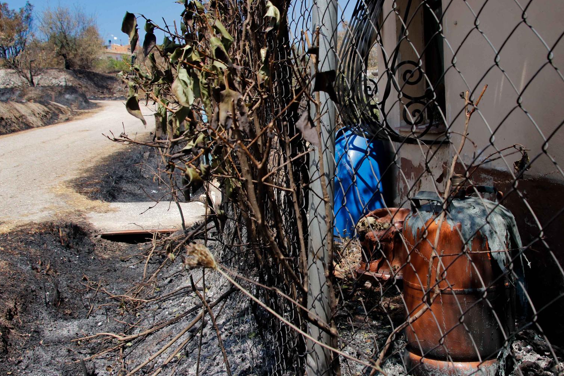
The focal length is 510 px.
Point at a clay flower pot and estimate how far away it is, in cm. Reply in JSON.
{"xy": [381, 243], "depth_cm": 192.7}
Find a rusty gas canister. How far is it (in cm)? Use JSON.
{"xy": [458, 287], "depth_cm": 138.8}
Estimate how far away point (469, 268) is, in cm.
139.0
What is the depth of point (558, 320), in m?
1.573
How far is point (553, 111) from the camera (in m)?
1.547
